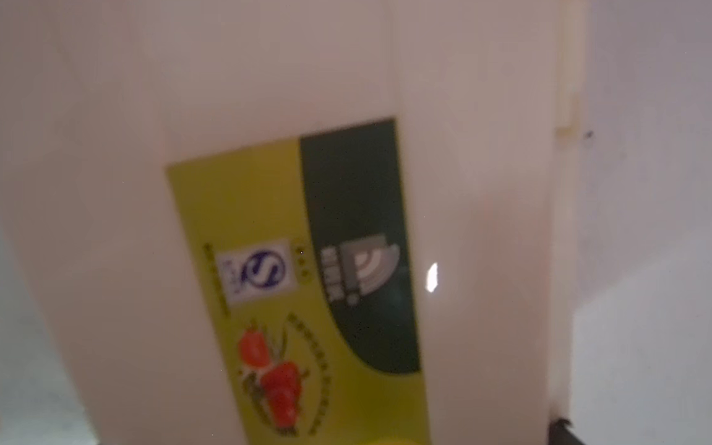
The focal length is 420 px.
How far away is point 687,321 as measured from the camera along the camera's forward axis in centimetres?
12.5

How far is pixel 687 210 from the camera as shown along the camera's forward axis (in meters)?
0.112

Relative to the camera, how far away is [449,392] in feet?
0.230

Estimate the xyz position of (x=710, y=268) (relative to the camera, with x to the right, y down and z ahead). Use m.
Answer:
(0.099, 0.012, 0.120)

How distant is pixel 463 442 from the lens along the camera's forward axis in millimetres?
75

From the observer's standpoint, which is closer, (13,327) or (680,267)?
(13,327)

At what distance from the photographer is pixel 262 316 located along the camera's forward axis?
59 mm

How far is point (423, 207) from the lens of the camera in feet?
0.192

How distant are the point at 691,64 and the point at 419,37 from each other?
0.086 meters

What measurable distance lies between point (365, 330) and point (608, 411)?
11.0cm

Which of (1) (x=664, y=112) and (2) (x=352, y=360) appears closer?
(2) (x=352, y=360)

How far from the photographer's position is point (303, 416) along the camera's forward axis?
6.6 centimetres

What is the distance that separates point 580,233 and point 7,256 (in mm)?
132

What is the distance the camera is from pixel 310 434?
6.8 cm

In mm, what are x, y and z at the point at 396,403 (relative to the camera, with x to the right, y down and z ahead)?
(6, 27, 68)

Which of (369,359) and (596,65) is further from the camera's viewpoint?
(596,65)

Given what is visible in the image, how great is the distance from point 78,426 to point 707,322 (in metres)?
0.174

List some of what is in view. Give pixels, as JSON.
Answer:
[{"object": "labelled box", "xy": [280, 69]}]
